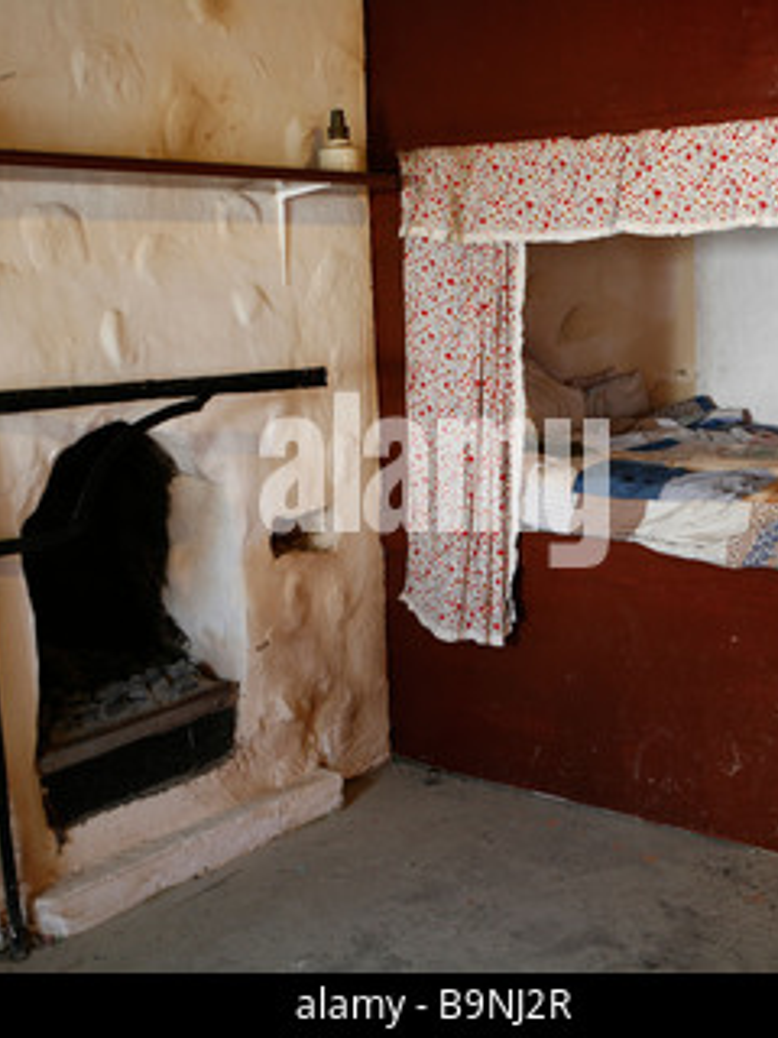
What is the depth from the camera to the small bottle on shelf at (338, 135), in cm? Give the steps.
Opposite edges: (338, 107), (338, 171)
Actual span parallel to the image plane ≈ 23.0 cm
Span in pixels = 171 − 107 = 64 px
Focal length ≈ 1210 px
Distance = focal length × actual span ÷ span in pixels = 1210 × 23.0 ÷ 64 = 434.8 cm
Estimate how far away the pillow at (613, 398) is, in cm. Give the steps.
Opposite edges: (585, 395), (649, 395)
Actual span parallel to the image plane ≈ 32.4 cm
Span in pixels = 649 − 585 = 64 px
Distance = focal length × actual span ÷ span in pixels = 1210 × 32.4 ÷ 64 = 612.6 cm
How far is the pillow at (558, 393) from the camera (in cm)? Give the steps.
Opposite edges: (533, 358), (533, 422)
Actual span parallel to the image plane ≈ 29.7 cm
Span in pixels = 422 − 358 = 64 px
Distance = focal length × actual span ÷ span in pixels = 1210 × 29.7 ÷ 64 = 561.5 cm
